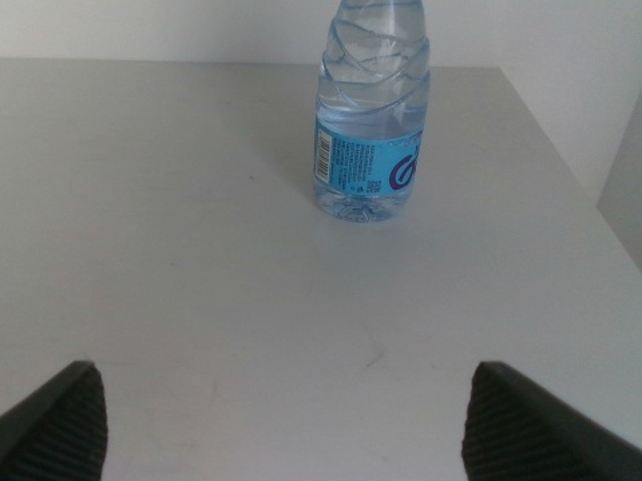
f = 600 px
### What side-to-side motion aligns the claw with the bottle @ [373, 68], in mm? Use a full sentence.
I need to move sideways to line up with the bottle @ [373, 68], and the move is 56 millimeters to the right.

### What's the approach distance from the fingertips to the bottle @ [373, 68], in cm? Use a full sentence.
Moving straight along its axis, the tool tip reaches the level of the bottle @ [373, 68] after 24.1 centimeters.

